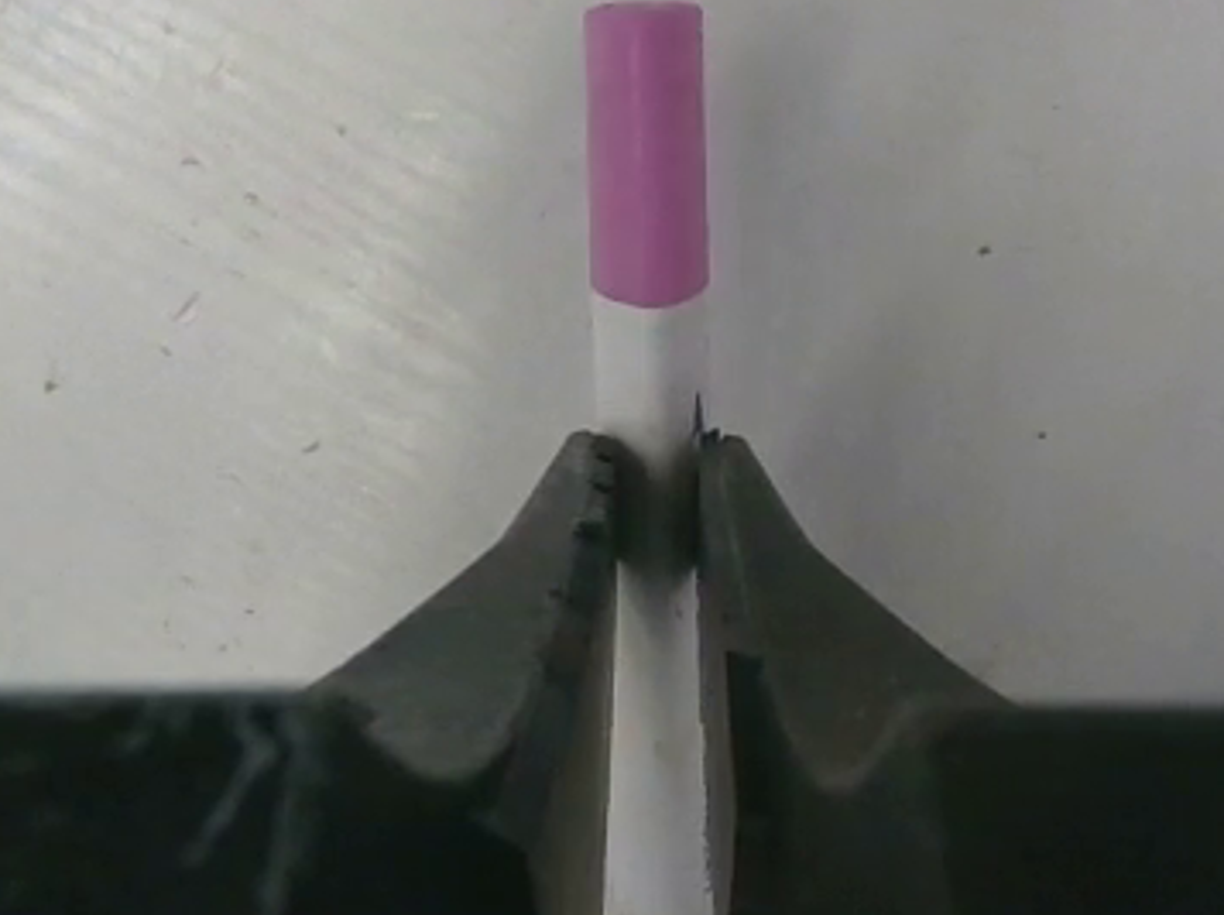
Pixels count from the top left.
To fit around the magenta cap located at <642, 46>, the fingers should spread 1.2 cm.
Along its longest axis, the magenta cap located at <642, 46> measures 3.1 cm.
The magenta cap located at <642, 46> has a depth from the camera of 13.2 cm.
